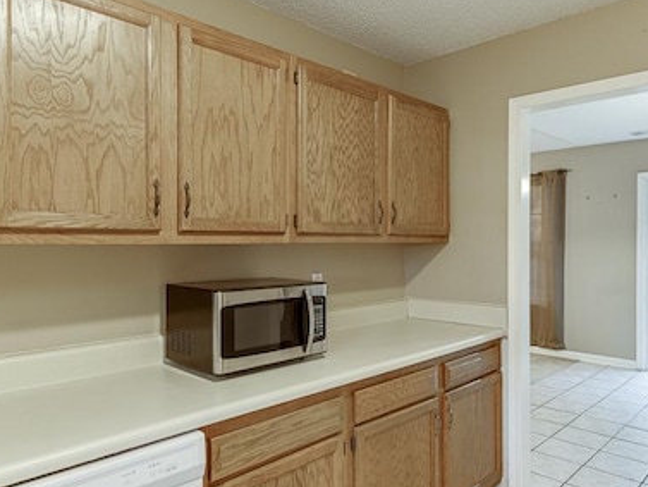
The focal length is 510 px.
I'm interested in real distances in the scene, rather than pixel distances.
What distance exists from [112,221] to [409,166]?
1663 mm

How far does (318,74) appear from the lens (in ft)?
7.38

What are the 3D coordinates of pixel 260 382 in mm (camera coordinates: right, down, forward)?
(-222, 486, 1751)

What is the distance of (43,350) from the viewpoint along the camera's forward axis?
67.6 inches

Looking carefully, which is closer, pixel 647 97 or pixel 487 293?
pixel 487 293

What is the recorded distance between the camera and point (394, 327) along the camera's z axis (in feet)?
9.44

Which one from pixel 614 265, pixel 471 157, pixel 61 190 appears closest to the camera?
pixel 61 190

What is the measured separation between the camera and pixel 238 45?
76.2 inches

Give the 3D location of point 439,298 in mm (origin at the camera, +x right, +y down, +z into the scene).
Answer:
(701, 338, 3114)

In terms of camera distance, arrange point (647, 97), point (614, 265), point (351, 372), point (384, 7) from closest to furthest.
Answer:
point (351, 372), point (384, 7), point (647, 97), point (614, 265)

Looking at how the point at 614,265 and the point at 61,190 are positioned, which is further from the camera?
the point at 614,265

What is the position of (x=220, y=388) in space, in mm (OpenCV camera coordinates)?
(-348, 487, 1687)

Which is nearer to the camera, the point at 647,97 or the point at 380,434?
the point at 380,434

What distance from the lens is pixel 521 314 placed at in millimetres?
2770

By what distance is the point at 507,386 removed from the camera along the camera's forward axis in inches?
110

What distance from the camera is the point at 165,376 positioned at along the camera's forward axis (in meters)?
1.84

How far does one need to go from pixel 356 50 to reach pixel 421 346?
175cm

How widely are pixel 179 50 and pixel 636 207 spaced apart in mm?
5406

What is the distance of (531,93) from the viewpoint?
8.95 feet

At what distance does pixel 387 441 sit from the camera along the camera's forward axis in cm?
207

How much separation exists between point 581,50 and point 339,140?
1311 mm

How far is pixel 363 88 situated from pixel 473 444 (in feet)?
6.05

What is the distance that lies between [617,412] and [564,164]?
3044 mm
